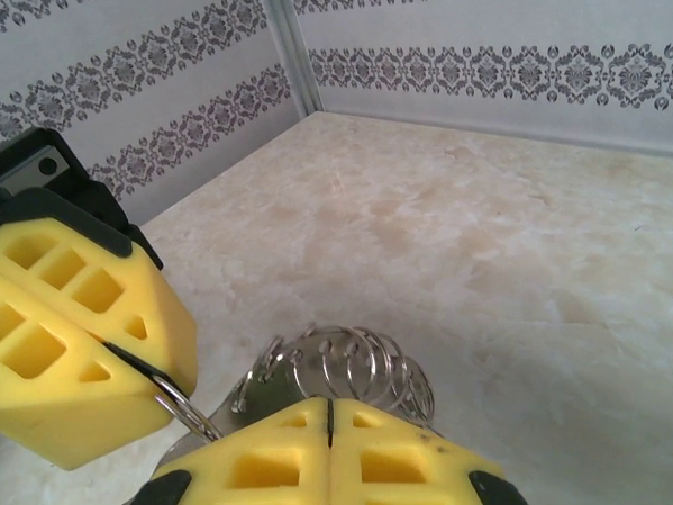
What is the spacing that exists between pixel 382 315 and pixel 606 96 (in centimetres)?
38.2

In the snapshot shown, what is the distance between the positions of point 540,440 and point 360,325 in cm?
17.7

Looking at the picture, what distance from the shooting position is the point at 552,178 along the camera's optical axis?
0.51 metres

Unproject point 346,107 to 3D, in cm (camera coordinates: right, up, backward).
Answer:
(1.9, 28.0, -85.7)

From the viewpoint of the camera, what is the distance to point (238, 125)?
32.61 inches

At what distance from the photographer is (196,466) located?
6.4 cm

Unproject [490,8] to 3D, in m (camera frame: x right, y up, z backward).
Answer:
(0.194, 0.308, -0.558)

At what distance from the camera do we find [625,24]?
470mm

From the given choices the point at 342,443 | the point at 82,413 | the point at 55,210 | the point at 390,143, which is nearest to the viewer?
the point at 342,443

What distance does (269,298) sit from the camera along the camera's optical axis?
1.587 ft

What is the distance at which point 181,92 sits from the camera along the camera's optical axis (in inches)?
29.12

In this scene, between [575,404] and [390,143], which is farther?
[390,143]

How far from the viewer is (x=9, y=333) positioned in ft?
0.33

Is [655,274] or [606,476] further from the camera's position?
[655,274]

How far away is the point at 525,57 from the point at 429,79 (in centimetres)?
15.6

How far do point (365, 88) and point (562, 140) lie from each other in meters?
0.35

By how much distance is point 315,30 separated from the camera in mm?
798

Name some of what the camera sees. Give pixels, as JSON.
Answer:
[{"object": "keyring", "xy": [352, 363]}]
